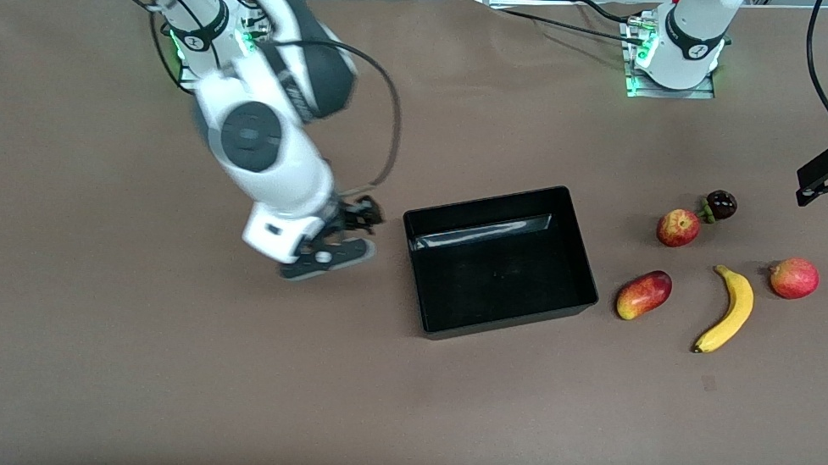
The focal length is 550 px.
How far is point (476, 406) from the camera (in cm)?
103.1
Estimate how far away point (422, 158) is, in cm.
120.3
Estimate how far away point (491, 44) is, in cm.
127.2
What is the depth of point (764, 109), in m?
1.238
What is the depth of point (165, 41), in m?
1.279
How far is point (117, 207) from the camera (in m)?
1.163
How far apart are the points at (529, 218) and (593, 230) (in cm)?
13.6
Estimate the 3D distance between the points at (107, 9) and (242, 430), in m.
1.064
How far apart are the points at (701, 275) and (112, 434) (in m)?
1.169
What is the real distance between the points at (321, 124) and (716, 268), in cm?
89.2
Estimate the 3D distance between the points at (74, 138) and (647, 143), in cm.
125.9
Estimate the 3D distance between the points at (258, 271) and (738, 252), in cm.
97.8
